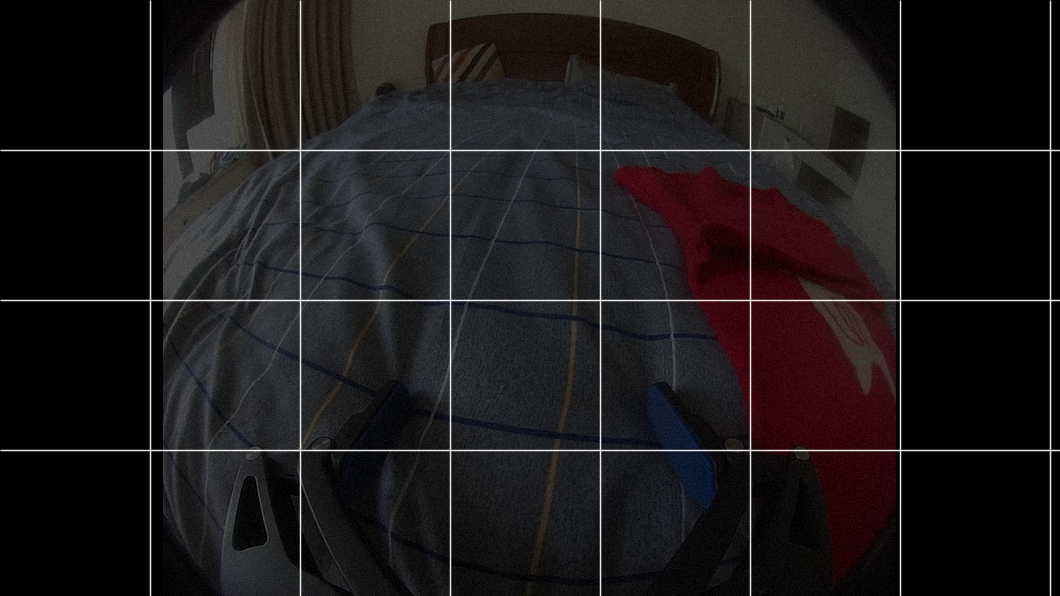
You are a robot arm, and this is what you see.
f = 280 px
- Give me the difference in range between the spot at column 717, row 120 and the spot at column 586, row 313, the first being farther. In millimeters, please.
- 1142 mm
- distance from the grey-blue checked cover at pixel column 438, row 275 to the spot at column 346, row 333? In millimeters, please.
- 52 mm
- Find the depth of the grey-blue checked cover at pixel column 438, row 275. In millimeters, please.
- 132 mm
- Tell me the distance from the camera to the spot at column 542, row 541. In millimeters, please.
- 58 mm
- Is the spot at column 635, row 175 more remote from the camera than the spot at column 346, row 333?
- Yes
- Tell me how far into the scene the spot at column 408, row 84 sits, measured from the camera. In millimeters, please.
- 1350 mm
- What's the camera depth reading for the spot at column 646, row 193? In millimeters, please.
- 202 mm
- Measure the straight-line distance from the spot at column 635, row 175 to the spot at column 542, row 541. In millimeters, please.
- 255 mm
